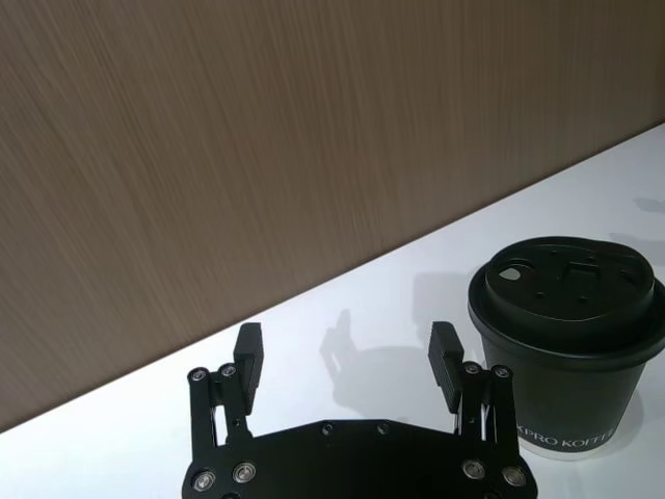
Prompt: the depth at pixel column 634, row 401? Answer in millimetres. Tell me briefly.
Response: Roughly 253 mm.

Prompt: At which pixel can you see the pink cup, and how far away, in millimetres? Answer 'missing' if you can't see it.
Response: missing

Prompt: At which pixel can you see the cup, and how far away, in millimetres? Answer 'missing' if you can't see it.
Response: column 566, row 333, 174 mm

